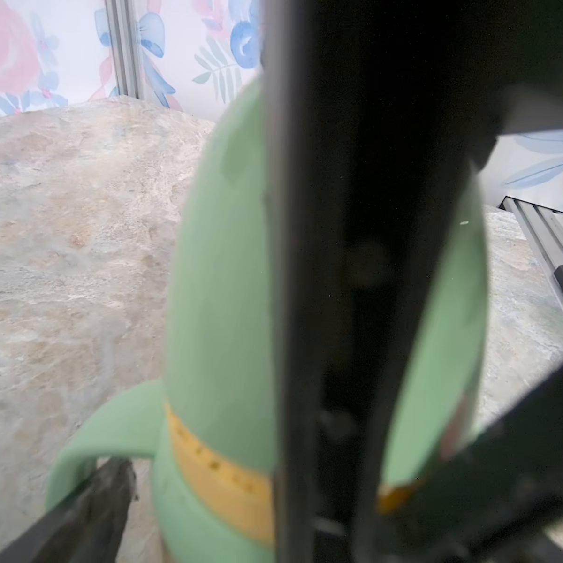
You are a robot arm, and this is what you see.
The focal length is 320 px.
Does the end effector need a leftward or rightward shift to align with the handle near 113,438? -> left
